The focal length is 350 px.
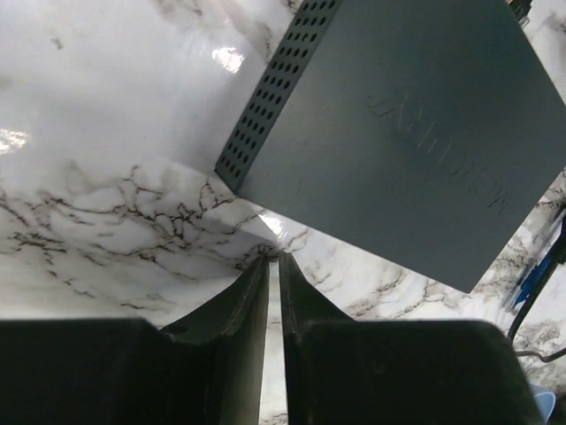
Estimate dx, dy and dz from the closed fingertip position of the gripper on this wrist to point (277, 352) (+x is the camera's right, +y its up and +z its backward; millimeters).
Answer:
(2, -54, -35)

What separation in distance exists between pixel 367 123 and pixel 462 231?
3.35 inches

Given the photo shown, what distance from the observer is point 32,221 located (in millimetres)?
106

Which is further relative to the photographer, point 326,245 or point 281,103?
point 326,245

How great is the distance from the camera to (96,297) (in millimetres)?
126

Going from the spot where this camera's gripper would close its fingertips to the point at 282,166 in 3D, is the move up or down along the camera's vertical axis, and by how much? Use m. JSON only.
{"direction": "up", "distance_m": 0.034}

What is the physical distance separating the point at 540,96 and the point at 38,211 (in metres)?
0.195

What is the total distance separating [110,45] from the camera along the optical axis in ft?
0.314

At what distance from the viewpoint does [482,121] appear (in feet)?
0.445

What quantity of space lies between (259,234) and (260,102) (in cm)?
5.6

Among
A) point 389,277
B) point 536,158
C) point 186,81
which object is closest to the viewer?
point 186,81

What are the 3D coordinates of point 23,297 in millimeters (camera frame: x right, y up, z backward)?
(-88, -27, -115)

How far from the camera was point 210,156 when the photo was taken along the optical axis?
0.399ft

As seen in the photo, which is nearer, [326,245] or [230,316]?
[230,316]

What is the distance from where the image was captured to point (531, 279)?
0.871ft

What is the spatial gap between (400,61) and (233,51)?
0.053 meters

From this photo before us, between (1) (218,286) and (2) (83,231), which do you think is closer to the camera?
(2) (83,231)

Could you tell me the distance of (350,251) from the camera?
0.570 feet

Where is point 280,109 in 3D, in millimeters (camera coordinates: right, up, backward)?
(-1, 31, -99)

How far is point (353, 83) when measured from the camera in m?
0.104

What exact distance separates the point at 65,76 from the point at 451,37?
118 mm

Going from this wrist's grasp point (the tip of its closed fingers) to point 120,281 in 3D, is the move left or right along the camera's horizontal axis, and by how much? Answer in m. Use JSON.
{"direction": "left", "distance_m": 0.055}

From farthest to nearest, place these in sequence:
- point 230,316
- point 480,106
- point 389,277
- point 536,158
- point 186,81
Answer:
point 389,277 > point 536,158 > point 480,106 > point 186,81 > point 230,316

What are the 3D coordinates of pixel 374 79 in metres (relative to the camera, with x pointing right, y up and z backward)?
(0.027, 0.042, -0.106)

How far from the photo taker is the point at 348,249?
172 mm

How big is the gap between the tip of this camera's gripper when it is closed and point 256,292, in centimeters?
4.0

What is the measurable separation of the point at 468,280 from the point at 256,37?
0.527 ft
